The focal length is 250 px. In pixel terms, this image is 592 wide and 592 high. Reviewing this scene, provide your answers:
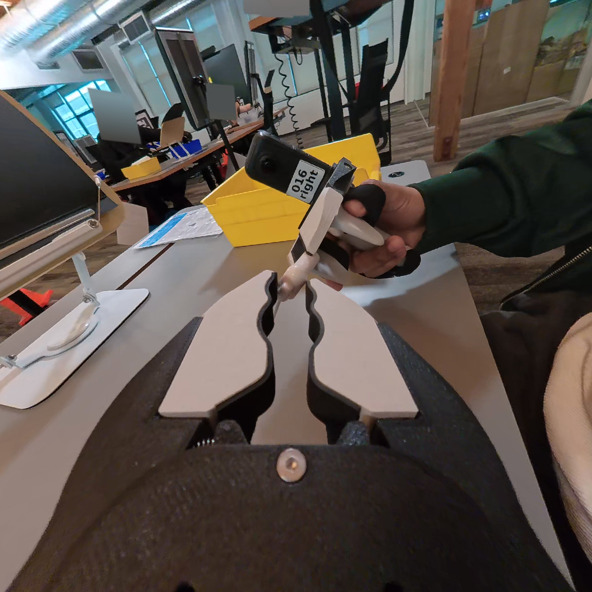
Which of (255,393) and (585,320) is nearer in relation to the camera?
(255,393)

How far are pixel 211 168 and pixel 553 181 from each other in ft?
11.705

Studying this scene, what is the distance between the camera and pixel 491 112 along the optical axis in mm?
3252

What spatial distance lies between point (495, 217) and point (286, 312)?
238 millimetres

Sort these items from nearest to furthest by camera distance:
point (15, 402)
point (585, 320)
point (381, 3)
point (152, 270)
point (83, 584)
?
point (83, 584) < point (585, 320) < point (15, 402) < point (152, 270) < point (381, 3)

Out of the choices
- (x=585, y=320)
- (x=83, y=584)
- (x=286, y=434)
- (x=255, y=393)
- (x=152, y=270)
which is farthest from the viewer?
(x=152, y=270)

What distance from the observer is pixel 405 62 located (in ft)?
14.458

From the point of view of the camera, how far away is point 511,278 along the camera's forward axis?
1.162 metres

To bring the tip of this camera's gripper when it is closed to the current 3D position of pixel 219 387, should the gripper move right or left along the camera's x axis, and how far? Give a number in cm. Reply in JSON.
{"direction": "left", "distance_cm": 2.0}

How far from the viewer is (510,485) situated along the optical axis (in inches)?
2.00

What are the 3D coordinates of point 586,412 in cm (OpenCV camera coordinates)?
(22.5, 9.0, 19.2)

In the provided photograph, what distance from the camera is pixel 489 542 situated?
0.133 feet

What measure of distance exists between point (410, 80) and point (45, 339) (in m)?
6.348

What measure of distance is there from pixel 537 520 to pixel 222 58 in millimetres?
6821

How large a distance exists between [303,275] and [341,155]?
0.467 meters

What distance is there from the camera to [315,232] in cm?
15.4

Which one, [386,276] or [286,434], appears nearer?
[286,434]

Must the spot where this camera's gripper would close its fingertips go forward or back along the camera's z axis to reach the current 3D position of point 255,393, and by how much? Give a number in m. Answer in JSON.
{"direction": "back", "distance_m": 0.075}

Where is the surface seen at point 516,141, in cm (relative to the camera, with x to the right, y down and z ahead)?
(20.4, -14.3, 23.0)

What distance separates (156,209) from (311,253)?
2817 millimetres

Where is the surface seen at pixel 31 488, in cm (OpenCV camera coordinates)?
(-23.9, 17.4, 22.4)

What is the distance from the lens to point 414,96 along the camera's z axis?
492.2cm

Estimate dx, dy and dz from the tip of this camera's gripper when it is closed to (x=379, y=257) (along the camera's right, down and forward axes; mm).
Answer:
(79, -26, 86)

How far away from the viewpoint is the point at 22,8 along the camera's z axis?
3.881m

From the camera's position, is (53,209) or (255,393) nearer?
(255,393)

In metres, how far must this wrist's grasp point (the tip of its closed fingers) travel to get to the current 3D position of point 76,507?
0.116

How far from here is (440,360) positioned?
0.695 feet
